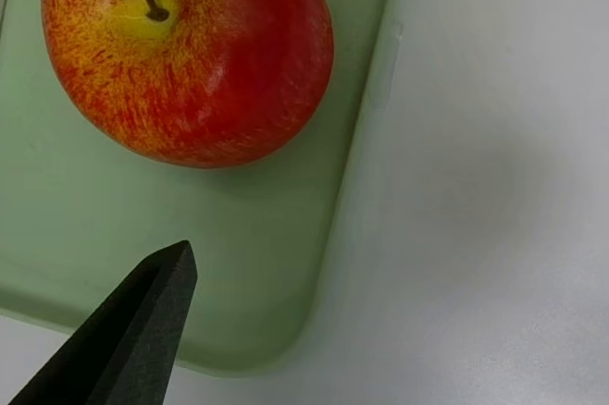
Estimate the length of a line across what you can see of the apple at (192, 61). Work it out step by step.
True size ≈ 7.8 cm
Endpoints: (51, 61), (332, 61)
Size in the image = 332 − 51 = 281 px
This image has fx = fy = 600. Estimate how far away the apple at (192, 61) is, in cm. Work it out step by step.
Distance from the camera = focal length × true size ÷ size in the image = 600 × 7.8 ÷ 281 = 16.7 cm
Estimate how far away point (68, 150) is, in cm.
23.1
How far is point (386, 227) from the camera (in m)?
0.224
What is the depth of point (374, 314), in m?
0.227
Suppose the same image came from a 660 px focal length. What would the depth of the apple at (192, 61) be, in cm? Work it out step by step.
Distance from the camera = focal length × true size ÷ size in the image = 660 × 7.8 ÷ 281 = 18.3 cm
